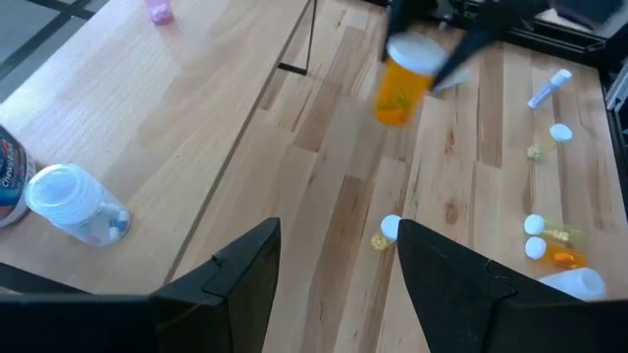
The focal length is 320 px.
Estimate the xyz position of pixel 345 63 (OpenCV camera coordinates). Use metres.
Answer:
(0.051, -0.199, 0.545)

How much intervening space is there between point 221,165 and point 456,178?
344 millimetres

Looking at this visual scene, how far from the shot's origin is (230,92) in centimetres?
29.8

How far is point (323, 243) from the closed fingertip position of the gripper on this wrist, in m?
0.291

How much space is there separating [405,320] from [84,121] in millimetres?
379

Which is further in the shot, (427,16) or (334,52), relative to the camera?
(427,16)

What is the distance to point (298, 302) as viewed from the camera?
360 mm

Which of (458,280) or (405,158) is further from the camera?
(405,158)

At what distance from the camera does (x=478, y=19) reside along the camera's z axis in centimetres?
24.5

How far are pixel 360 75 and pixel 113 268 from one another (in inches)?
17.80

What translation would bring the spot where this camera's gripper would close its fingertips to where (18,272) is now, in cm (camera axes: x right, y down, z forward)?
(-17.9, 3.4, 6.9)

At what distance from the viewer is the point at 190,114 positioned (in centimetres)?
28.3

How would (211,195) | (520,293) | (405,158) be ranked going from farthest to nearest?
(405,158) → (211,195) → (520,293)

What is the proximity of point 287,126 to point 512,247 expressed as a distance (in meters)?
0.351

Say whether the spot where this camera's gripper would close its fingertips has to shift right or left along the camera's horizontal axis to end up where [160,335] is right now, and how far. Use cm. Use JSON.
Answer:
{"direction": "left", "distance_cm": 2.7}

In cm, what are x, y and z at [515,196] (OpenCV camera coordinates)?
(28.8, 2.5, 45.5)

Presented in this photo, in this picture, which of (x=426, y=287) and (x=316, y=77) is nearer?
(x=426, y=287)

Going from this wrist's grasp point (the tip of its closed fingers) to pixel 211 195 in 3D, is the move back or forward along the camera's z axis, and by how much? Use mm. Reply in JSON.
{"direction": "forward", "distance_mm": 145}

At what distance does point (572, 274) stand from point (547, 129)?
10.77 inches

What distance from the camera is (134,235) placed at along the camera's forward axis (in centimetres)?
22.7

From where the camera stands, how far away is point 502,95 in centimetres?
54.8

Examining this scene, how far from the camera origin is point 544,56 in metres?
0.611

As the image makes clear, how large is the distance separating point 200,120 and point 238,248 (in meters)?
0.228

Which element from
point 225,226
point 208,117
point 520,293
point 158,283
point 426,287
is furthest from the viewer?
point 225,226

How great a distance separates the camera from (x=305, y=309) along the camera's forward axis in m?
0.358

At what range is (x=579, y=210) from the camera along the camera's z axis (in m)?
0.455

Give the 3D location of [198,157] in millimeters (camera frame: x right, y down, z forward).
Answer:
(-97, -18, 263)
